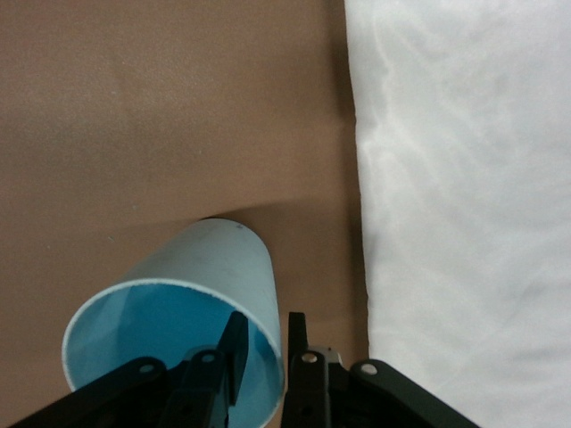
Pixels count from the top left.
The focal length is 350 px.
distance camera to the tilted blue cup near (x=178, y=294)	18.9 centimetres
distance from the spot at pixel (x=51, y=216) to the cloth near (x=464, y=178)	21.6 centimetres
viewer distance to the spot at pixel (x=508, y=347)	19.7 centimetres
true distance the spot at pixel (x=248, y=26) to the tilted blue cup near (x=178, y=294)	13.9 centimetres
